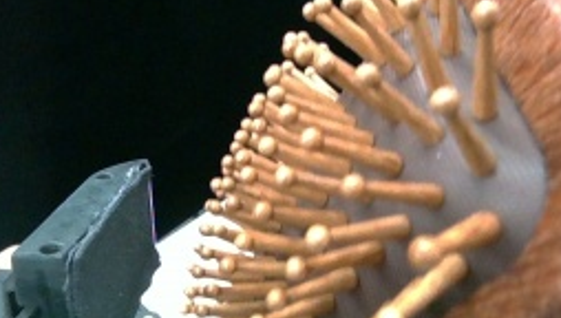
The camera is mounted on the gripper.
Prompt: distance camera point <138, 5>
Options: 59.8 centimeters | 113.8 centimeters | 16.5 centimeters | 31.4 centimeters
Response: 113.8 centimeters

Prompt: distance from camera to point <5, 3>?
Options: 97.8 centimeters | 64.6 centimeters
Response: 97.8 centimeters

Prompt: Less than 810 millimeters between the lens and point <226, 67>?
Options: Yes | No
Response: No

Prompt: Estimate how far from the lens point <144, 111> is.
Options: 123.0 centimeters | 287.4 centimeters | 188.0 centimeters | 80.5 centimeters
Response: 123.0 centimeters

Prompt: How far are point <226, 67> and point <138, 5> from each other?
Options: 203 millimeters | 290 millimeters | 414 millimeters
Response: 290 millimeters

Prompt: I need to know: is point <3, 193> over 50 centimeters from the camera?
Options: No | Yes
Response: Yes

